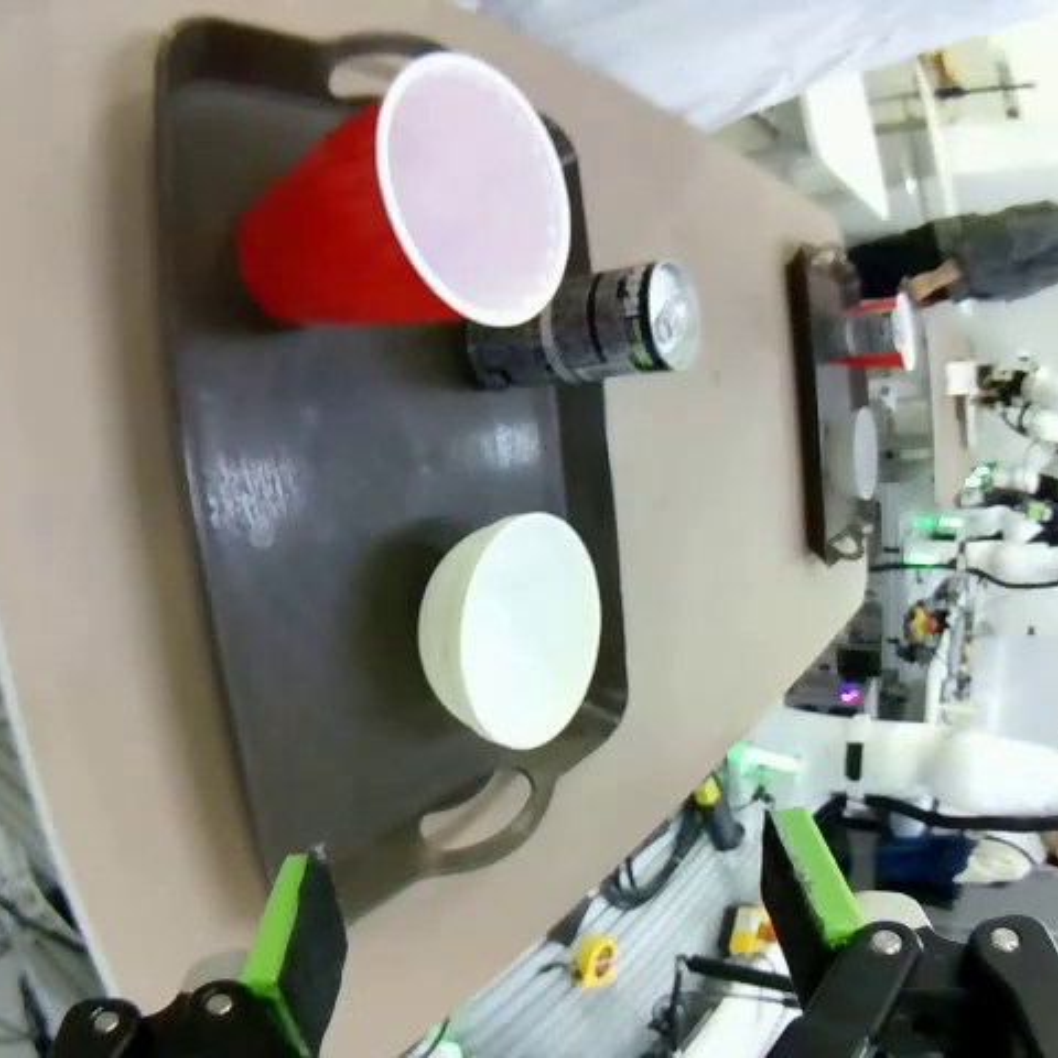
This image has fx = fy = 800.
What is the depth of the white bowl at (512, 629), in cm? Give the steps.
True size ≈ 10.6 cm
Opposite edges: (509, 516), (509, 748)
Apparent size = 748 - 516 = 232 px
Distance from the camera = focal length * true size / apparent size = 800 * 10.6 / 232 = 36.6 cm
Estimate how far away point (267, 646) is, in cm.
31.9
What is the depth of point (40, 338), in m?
0.238
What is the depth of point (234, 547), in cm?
30.5
